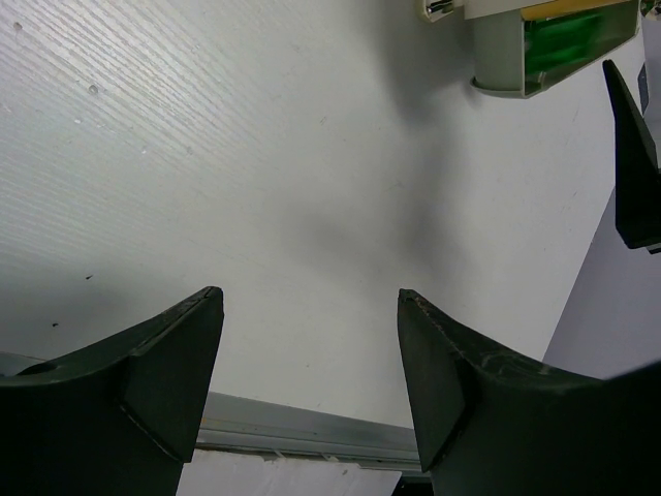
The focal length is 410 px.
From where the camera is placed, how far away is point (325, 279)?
321 millimetres

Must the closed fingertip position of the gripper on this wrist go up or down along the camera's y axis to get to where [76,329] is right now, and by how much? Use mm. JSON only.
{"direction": "down", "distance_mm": 24}

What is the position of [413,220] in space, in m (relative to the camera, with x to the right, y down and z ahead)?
(0.084, -0.029, 0.376)

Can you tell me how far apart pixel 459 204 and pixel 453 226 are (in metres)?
0.024

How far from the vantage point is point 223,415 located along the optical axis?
293mm

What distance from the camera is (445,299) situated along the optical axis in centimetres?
44.6

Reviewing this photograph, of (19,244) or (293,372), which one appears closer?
(19,244)

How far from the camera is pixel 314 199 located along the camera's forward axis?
0.295 metres

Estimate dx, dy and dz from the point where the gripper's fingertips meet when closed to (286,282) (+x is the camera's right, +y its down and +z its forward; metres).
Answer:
(-0.021, 0.006, 0.147)

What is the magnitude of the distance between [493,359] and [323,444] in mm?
339

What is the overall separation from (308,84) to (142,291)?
168 mm

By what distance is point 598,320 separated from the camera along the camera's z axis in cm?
73.5

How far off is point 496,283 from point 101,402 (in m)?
0.518

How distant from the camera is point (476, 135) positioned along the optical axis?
0.408 m

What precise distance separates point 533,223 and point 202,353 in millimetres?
536

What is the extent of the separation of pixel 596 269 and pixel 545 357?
19.4cm

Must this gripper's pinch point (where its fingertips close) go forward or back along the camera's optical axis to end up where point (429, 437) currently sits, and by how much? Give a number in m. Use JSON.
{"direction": "back", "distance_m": 0.045}

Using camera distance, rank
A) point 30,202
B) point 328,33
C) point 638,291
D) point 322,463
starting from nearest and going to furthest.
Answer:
point 30,202
point 328,33
point 322,463
point 638,291

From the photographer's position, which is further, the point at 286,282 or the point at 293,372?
the point at 293,372

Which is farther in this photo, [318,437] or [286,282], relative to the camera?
[318,437]

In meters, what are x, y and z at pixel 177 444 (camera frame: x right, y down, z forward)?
(-0.038, 0.050, 0.105)

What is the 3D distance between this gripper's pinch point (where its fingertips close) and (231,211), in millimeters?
124

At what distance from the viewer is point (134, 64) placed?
200mm

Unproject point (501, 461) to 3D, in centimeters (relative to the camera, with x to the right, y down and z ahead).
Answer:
(2.9, 3.4, 6.6)

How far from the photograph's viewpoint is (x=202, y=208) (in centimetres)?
24.2

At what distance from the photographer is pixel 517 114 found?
0.452 meters

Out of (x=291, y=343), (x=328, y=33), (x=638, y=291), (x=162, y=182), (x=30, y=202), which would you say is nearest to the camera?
(x=30, y=202)
